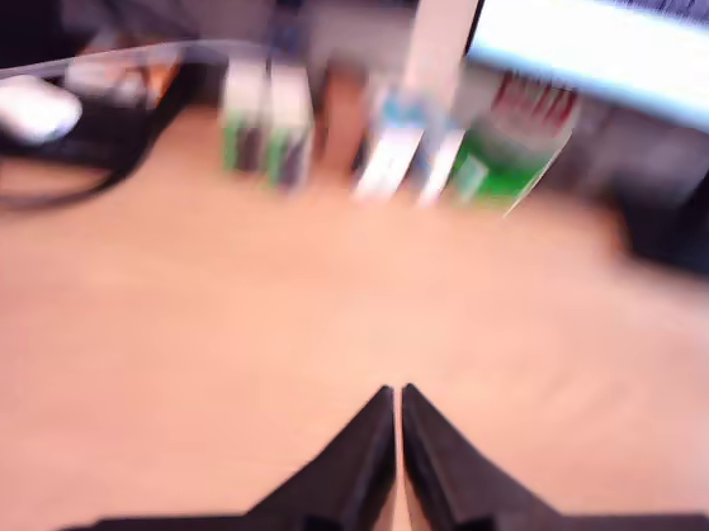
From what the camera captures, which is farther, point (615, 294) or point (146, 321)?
point (615, 294)

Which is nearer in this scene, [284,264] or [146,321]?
[146,321]

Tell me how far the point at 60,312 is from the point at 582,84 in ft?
1.32

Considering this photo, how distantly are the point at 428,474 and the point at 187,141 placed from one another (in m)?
0.44

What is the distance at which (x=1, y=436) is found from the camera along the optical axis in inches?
9.47

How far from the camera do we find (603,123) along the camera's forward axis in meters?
0.58

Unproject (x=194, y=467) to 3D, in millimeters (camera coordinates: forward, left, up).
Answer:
(244, 67, -85)

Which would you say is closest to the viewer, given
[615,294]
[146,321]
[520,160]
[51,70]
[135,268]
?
[146,321]

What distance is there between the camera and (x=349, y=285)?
1.198ft

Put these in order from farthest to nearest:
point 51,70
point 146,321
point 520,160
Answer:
point 520,160 → point 51,70 → point 146,321

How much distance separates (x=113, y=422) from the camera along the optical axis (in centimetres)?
25.4

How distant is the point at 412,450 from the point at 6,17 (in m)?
0.54

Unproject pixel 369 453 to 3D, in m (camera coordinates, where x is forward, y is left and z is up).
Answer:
(0.097, -0.003, -0.032)

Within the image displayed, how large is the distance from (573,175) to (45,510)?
1.757 ft

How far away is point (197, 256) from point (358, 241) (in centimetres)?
11.2

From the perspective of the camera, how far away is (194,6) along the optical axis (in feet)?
1.83

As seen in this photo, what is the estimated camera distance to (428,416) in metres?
0.11

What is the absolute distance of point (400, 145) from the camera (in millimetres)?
473

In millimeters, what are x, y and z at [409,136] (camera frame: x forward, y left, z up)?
(470, -45, 106)

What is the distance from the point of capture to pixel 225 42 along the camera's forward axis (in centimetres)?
57.3

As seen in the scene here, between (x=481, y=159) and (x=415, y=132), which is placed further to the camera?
(x=481, y=159)

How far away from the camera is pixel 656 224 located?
1.673ft

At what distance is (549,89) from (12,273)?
0.44m
